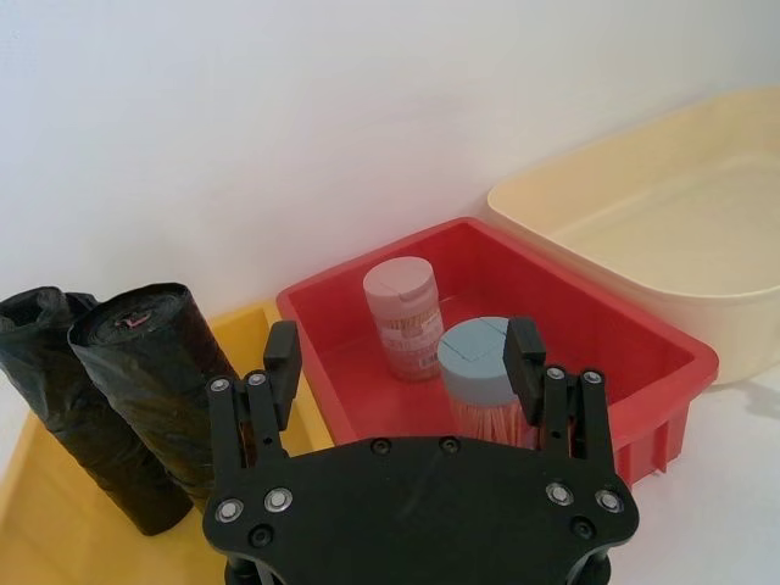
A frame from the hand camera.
### Give me the range from the camera to the pink-lidded jar. I need it in centimetres.
32.7 cm.

### Whats the length of the pink-lidded jar
I need it in centimetres.
9.4 cm.

### Edge to edge, how wide is the pink-lidded jar in centimetres?
4.5 cm.

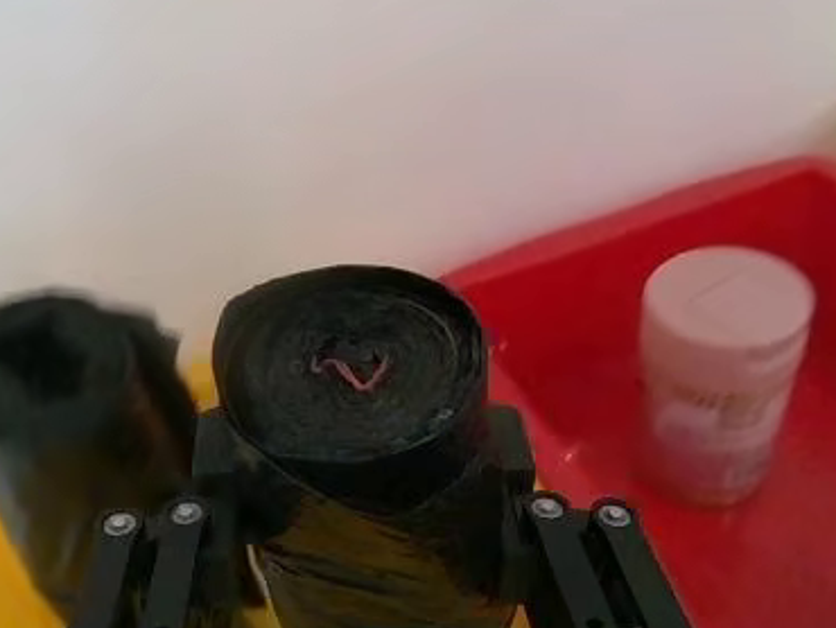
### Give me the range from the camera to the pink-lidded jar. I need it in centimetres.
28.6 cm.

